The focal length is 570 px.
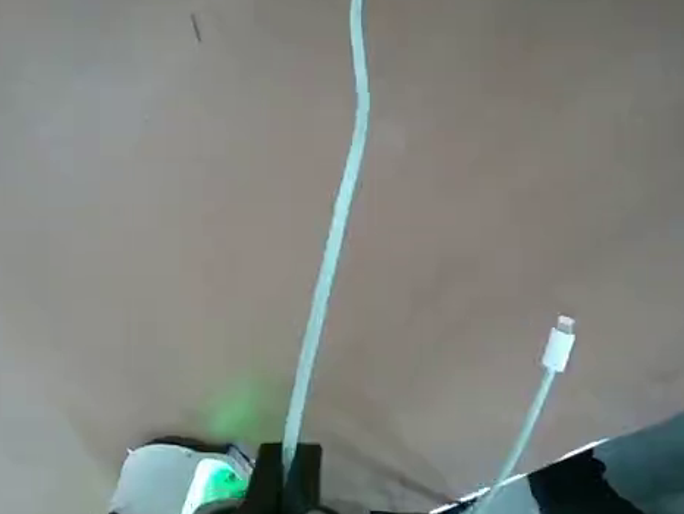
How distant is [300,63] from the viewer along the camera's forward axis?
0.432 meters

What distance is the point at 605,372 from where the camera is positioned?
1.673 ft

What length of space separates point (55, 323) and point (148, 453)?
0.578 feet

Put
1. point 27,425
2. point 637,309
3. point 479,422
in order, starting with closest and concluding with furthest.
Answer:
point 637,309 → point 479,422 → point 27,425

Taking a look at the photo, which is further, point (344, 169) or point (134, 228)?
point (134, 228)

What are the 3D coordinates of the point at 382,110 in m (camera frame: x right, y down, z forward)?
(0.030, -0.110, 0.438)

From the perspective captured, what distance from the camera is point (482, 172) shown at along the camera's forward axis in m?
0.448

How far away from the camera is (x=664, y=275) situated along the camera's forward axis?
0.462 meters

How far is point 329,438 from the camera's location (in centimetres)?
59.8

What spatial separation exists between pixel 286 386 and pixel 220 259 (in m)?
0.152

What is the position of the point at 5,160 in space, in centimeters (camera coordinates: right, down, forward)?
(-30.4, -8.7, 50.6)

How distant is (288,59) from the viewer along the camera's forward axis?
432 mm

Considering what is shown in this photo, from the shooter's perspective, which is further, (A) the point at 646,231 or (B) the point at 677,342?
(B) the point at 677,342

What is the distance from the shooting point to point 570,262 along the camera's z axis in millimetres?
469

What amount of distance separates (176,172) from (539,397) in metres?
0.387

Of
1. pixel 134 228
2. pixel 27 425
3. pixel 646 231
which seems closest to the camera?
pixel 646 231

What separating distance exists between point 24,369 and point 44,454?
0.135 meters

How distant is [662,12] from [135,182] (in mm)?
416

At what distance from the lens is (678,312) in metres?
0.474

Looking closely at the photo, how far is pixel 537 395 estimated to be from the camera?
533 mm

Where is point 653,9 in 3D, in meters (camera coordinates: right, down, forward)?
(0.203, -0.161, 0.385)

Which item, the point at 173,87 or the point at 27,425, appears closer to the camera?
the point at 173,87

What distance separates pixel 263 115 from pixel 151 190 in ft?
0.410
